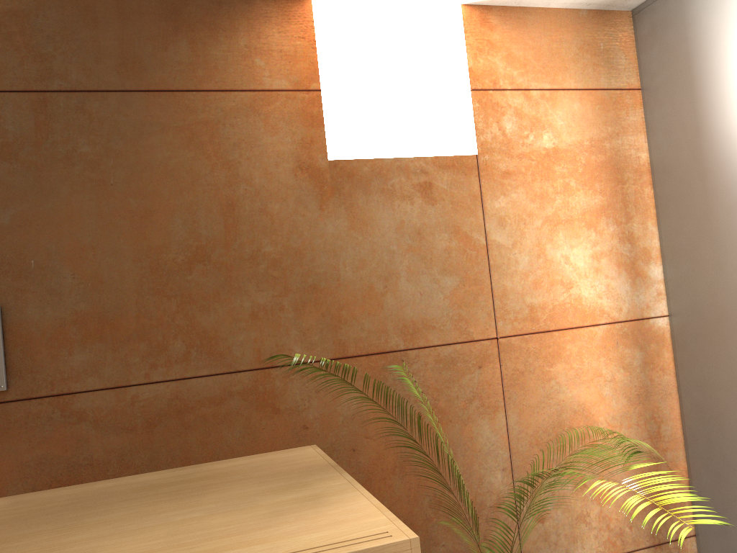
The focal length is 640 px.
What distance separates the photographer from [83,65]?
6.87ft

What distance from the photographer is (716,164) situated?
2386 mm

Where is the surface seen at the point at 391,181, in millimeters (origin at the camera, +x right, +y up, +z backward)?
(87, 352, -2374)

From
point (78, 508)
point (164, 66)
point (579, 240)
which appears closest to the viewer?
point (78, 508)

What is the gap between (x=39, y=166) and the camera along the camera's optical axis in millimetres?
2036

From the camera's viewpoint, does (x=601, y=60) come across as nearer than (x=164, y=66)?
No

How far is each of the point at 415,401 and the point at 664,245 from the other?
126cm

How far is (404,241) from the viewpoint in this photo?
7.79ft

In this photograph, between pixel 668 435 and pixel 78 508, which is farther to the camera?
pixel 668 435

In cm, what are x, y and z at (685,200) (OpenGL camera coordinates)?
(126, 30, -254)

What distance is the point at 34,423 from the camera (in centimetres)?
198

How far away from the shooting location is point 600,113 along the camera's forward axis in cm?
266

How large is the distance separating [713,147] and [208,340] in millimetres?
1976

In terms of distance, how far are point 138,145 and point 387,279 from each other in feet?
3.19

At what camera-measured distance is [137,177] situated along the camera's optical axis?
2.12 meters

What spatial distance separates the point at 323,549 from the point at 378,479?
41.2 inches

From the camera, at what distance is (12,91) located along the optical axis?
6.65 ft

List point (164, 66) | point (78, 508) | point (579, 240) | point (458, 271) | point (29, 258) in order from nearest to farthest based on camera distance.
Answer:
point (78, 508)
point (29, 258)
point (164, 66)
point (458, 271)
point (579, 240)

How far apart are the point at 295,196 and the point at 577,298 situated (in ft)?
3.94

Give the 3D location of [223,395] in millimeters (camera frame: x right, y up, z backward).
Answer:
(-488, -401, -2149)

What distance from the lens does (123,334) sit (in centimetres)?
207

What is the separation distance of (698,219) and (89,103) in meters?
2.26

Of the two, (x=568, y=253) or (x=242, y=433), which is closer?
(x=242, y=433)
